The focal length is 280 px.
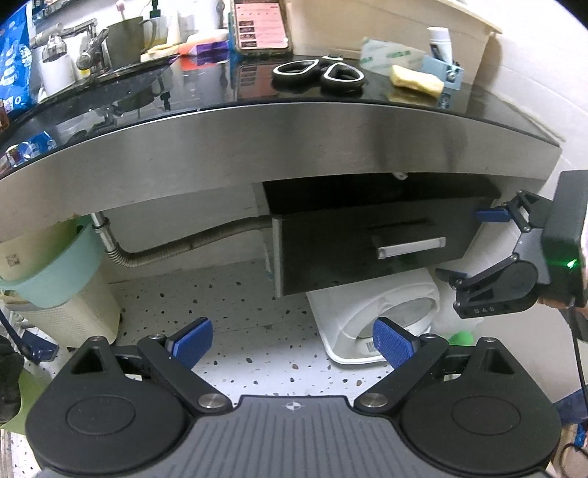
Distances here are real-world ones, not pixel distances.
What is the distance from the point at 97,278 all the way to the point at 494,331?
1089mm

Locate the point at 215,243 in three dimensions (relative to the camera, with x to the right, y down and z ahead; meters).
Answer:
(-0.291, -0.050, 0.970)

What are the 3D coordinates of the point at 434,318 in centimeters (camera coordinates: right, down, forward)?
(42.7, 18.6, 74.5)

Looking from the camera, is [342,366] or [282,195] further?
[342,366]

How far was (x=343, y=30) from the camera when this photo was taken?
29.7 centimetres

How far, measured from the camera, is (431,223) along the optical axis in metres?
0.445

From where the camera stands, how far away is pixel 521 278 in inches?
7.55

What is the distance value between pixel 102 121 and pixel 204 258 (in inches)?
34.21

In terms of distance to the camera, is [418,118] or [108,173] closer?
[108,173]

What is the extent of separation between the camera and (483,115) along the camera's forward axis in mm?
230

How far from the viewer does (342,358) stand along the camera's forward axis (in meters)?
0.700

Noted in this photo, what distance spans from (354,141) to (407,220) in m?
0.250

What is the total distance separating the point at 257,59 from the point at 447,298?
721 mm

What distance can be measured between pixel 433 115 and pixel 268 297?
0.842 meters

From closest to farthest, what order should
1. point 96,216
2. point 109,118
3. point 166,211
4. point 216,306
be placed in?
1. point 109,118
2. point 96,216
3. point 166,211
4. point 216,306

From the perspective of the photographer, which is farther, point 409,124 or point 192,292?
point 192,292

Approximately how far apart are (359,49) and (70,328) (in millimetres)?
1000

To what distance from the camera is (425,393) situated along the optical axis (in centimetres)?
6.1

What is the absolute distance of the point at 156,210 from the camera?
741 millimetres

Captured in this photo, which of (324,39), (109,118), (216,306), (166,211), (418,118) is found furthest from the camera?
(216,306)

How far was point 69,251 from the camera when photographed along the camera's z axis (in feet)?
1.394

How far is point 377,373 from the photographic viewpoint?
0.781m

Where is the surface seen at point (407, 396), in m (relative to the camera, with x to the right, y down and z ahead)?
(0.031, 0.038, 0.063)
